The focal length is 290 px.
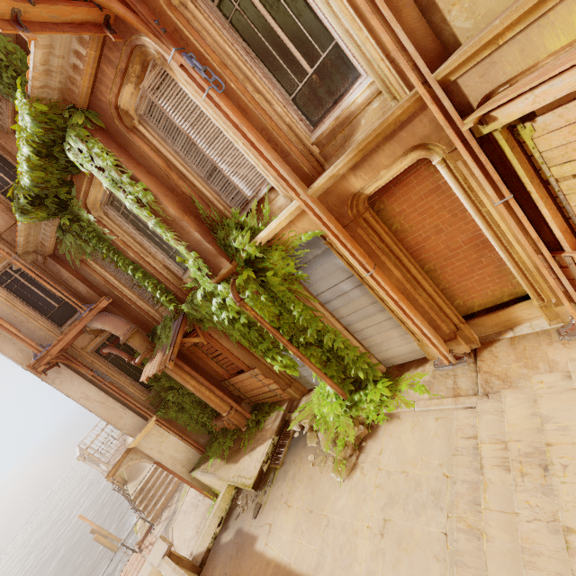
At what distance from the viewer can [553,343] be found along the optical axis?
4.91 metres

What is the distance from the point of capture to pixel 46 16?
357 centimetres

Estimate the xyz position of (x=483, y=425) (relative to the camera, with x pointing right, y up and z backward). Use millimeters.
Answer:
(3075, -2156, -4523)

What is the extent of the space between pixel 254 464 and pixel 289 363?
334 cm

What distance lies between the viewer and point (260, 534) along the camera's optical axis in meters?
6.67

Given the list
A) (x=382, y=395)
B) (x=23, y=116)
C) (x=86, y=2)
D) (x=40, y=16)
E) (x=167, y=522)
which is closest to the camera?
(x=40, y=16)

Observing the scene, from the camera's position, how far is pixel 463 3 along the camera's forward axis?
9.68ft

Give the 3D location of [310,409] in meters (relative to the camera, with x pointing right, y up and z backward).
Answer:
(0.65, -3.44, -8.19)

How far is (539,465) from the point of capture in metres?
3.54

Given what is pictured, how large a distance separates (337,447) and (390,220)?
16.9ft

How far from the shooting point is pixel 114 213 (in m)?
7.52

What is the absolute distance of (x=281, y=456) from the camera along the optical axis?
26.3 ft

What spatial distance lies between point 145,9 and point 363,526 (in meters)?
8.86

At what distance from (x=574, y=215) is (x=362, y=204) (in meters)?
2.81

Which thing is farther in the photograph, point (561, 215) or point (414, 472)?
point (414, 472)

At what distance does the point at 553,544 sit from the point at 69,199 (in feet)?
33.6

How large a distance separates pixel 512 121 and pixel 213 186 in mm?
4862

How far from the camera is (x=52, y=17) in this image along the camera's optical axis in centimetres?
364

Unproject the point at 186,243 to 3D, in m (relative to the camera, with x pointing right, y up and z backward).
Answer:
(-2.15, 0.95, -6.12)

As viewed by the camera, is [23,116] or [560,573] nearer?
[560,573]

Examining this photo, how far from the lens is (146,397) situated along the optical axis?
10852 millimetres

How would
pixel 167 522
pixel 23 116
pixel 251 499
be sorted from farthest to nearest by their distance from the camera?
pixel 167 522
pixel 251 499
pixel 23 116
